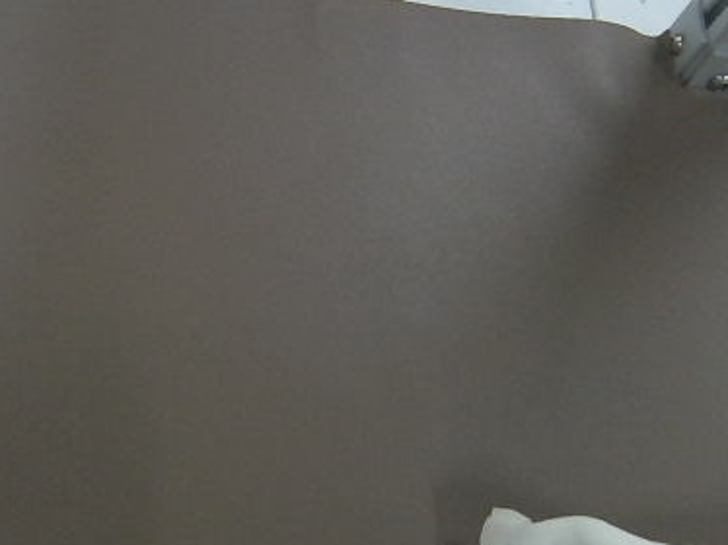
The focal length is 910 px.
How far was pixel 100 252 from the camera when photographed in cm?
31.4

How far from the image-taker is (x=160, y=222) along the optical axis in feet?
1.071

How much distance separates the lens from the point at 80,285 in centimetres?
30.6

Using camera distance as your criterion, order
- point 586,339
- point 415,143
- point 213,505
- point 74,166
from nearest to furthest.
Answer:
point 213,505, point 74,166, point 586,339, point 415,143

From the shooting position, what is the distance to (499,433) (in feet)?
1.060

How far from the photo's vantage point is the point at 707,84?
423 mm

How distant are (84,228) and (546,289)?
6.90 inches

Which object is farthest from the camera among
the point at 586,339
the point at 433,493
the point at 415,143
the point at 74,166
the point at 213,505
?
the point at 415,143

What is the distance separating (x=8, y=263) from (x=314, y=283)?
10.7 centimetres

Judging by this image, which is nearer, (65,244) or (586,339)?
(65,244)

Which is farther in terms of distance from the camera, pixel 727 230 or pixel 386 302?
pixel 727 230

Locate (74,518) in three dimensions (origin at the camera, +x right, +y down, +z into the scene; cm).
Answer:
(-8.9, 7.6, 26.9)

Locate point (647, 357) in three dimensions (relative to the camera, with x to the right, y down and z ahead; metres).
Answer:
(0.108, 0.033, 0.355)

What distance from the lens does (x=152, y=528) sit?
0.898 ft

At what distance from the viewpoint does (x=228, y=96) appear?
0.361 meters

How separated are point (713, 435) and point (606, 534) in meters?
0.083

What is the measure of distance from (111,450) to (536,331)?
0.535ft

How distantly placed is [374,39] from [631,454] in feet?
0.654

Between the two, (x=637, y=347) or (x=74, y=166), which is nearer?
(x=74, y=166)

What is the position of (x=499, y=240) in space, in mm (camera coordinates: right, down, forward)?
(53, -12, 363)

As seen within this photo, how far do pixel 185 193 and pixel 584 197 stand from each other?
0.538ft

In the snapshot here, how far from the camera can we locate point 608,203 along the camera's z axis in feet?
1.268

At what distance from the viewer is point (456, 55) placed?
1.327 feet
